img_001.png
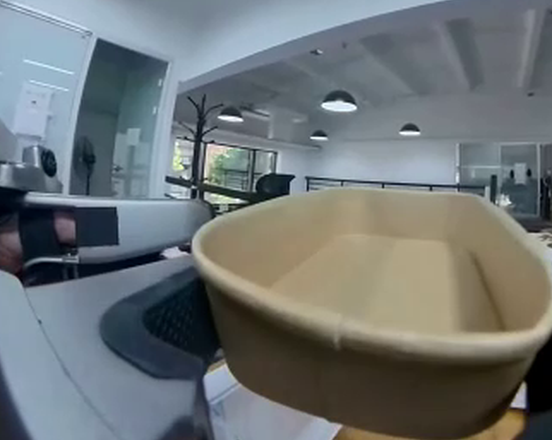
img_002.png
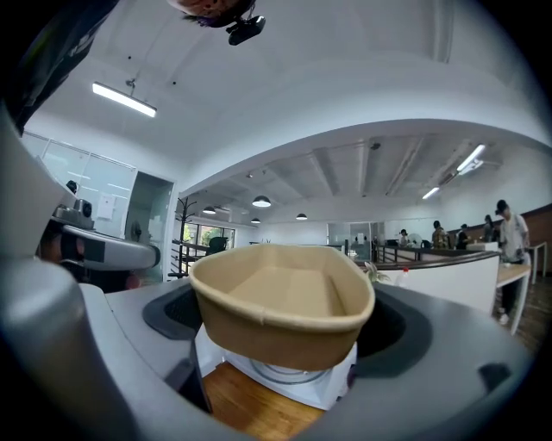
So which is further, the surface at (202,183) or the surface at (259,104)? Probably the surface at (202,183).
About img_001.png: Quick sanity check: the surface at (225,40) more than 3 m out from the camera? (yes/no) no
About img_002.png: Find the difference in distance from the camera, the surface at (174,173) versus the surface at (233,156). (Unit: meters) Around 0.81 m deeper.
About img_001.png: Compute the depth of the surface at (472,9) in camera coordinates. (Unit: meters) It's 0.78 m away.
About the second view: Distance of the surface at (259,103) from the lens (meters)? 1.77 m, roughly.
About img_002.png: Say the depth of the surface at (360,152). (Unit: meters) Its depth is about 3.04 m.
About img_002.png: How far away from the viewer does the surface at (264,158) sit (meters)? Roughly 1.54 m.
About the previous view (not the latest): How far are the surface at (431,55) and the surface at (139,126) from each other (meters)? Best guess: 4.84 m.
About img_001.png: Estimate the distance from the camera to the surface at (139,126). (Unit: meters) Somewhere near 3.19 m.
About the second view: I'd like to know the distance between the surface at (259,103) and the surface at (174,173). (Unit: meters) Around 2.50 m.
